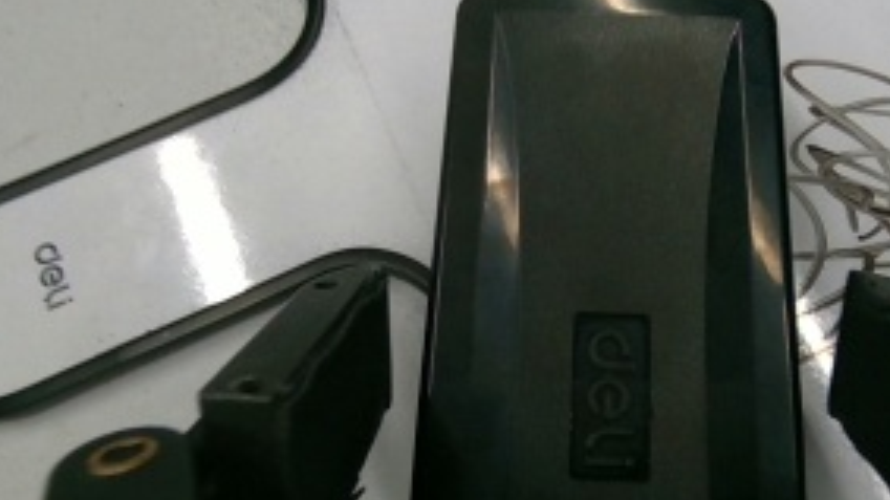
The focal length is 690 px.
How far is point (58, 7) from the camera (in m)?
0.143
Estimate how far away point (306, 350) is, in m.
0.070
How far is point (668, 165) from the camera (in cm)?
9.6
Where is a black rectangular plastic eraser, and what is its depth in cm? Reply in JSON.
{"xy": [602, 306], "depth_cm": 9.0}
